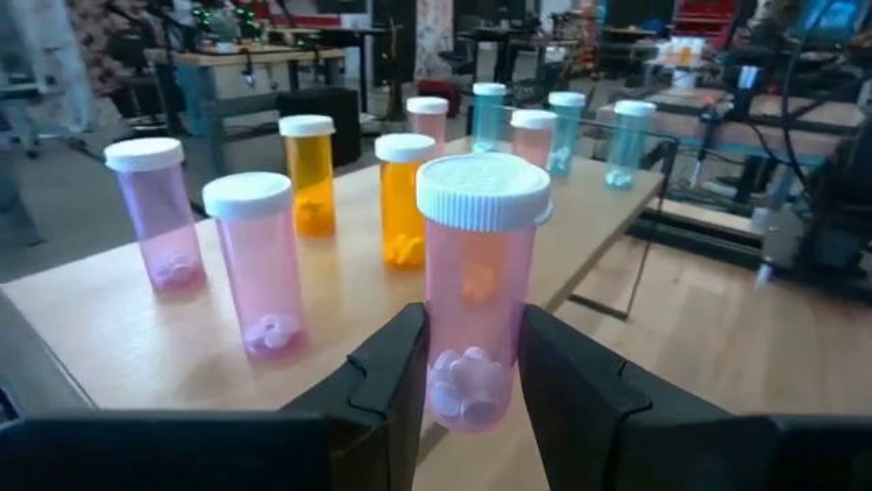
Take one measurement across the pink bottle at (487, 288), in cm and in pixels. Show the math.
Real span ≈ 6.5 cm
Endpoints: (481, 153), (494, 425)
Apparent span = √((494 - 481)² + (425 - 153)²) = 272 px
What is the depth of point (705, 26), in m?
4.629
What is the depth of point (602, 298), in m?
0.467
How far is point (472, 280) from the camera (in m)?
0.091
